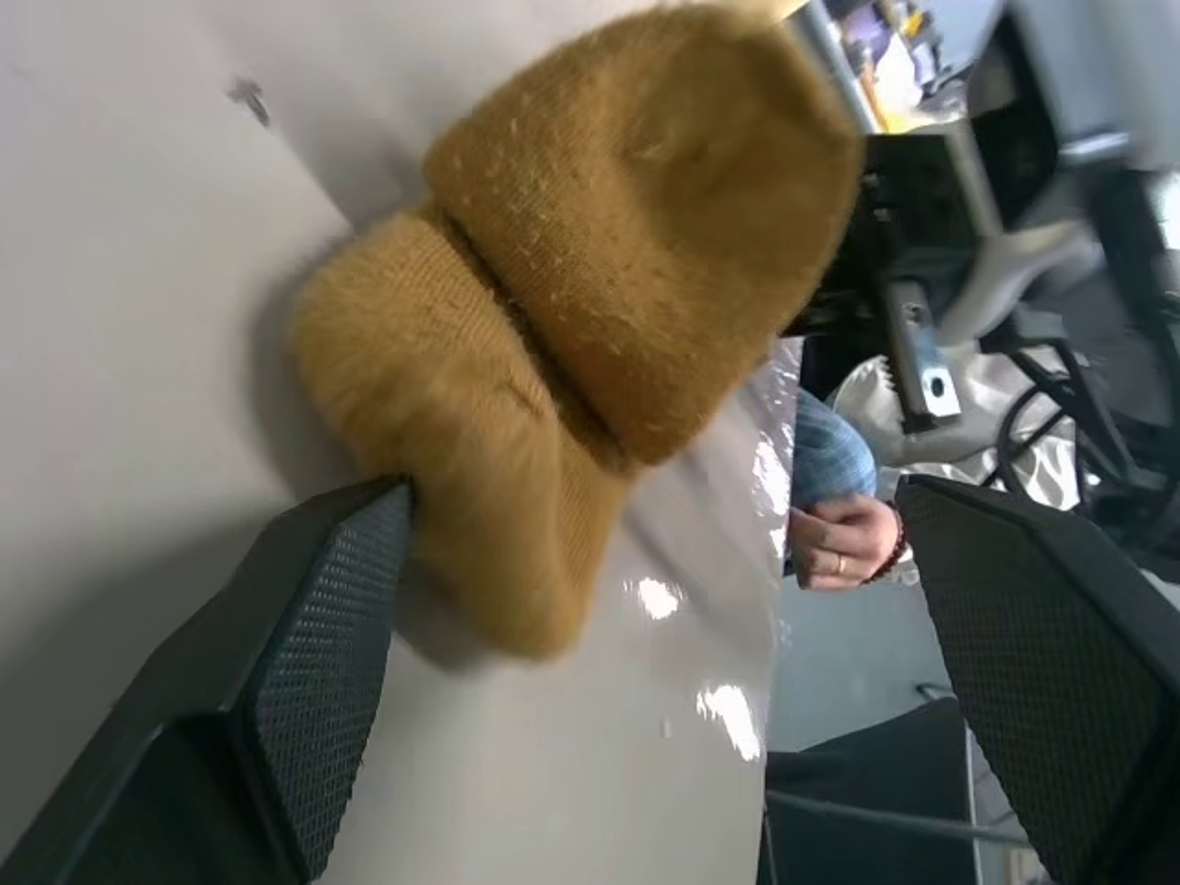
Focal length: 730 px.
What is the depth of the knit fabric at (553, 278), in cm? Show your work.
True size ≈ 6.2 cm
Opposite edges: (431, 195), (723, 395)
Apparent size = √((723 - 431)² + (395 - 195)²) = 354 px
Distance = focal length × true size / apparent size = 730 × 6.2 / 354 = 12.8 cm
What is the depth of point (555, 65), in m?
0.120
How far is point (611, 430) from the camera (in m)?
0.141
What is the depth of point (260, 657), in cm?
6.0
